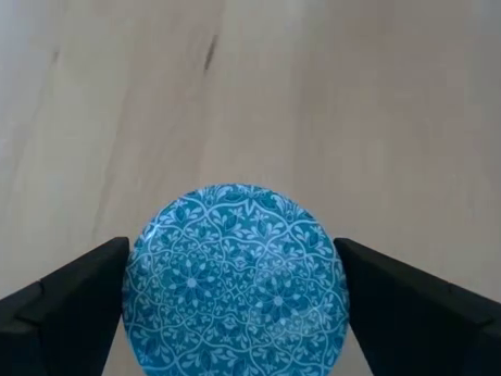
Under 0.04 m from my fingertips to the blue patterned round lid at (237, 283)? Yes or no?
yes
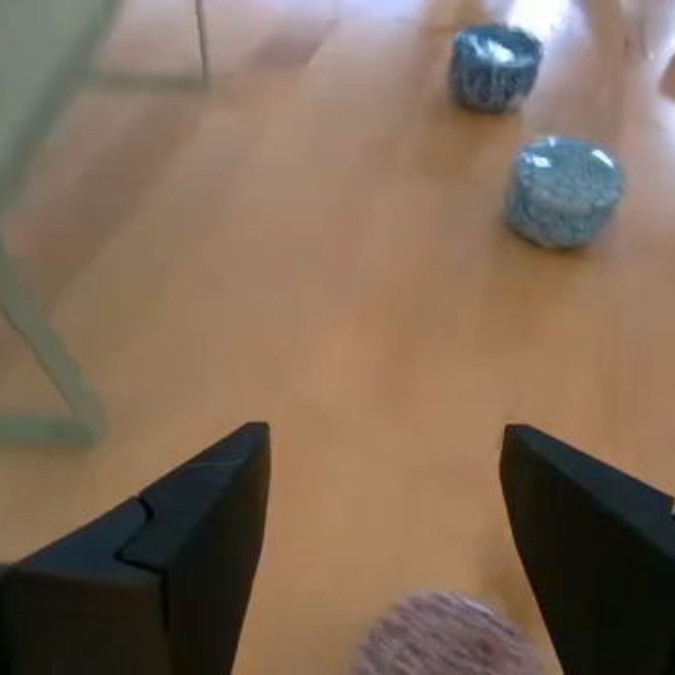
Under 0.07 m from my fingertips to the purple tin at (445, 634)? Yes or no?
no
